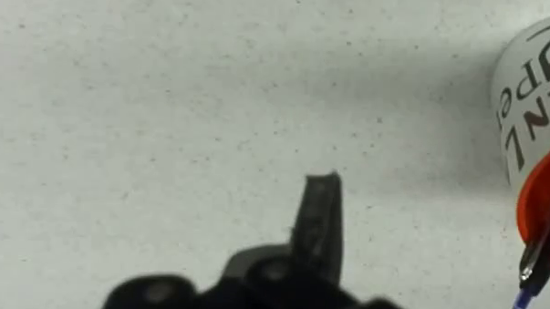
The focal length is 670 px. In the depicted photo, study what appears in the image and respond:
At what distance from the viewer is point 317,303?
10.7 cm

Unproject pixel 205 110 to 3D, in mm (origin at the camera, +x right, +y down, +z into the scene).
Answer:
(-36, -24, 368)

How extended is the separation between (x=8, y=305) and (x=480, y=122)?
333 mm

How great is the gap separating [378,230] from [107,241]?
0.546 ft

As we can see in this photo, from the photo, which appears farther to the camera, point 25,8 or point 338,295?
point 25,8

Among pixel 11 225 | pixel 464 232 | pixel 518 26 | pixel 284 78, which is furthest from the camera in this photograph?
pixel 11 225

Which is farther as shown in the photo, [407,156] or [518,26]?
[407,156]

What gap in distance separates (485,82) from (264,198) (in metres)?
0.145

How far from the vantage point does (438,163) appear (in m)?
0.364

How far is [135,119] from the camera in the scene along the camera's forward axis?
0.379 metres

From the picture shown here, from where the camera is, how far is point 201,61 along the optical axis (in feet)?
1.154

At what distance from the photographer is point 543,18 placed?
1.003 feet

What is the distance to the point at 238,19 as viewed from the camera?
0.335m

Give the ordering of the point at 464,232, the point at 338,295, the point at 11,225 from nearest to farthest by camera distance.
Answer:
the point at 338,295, the point at 464,232, the point at 11,225

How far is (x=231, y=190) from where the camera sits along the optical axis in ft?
1.305

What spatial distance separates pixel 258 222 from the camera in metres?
0.408

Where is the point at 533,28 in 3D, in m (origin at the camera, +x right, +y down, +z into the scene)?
(0.124, -0.061, 0.306)

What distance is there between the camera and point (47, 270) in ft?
1.499

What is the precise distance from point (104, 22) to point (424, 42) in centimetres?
15.9

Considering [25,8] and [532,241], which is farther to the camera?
[25,8]

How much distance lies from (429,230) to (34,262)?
0.814 feet

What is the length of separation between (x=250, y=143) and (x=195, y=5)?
83 millimetres

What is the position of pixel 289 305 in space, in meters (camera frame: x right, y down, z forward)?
(0.003, 0.024, 0.109)
